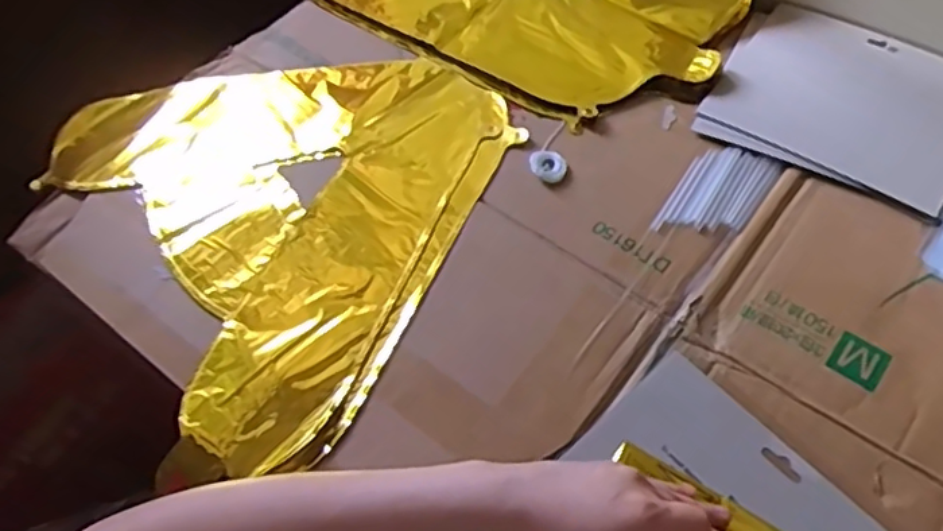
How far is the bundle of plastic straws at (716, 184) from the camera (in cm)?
60.1
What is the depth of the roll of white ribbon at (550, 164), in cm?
61.4
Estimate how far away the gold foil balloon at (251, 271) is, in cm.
61.3
